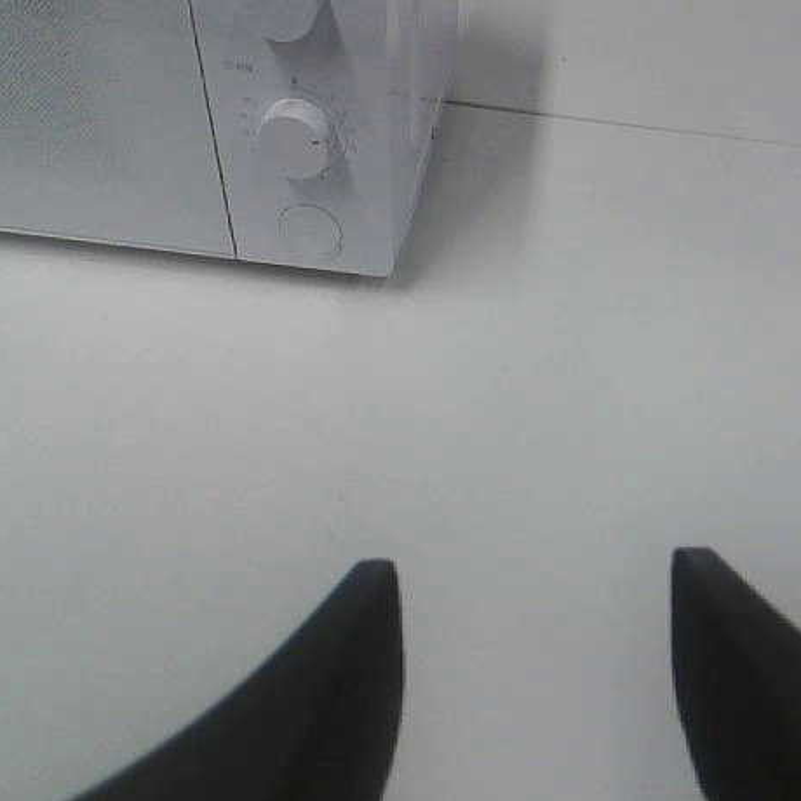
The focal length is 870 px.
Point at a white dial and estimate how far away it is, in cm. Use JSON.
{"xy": [300, 143], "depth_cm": 43.4}
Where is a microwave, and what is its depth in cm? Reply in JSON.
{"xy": [225, 129], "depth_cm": 44.8}
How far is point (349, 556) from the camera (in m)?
0.403
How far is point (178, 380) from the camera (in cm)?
46.7
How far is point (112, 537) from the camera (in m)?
0.399
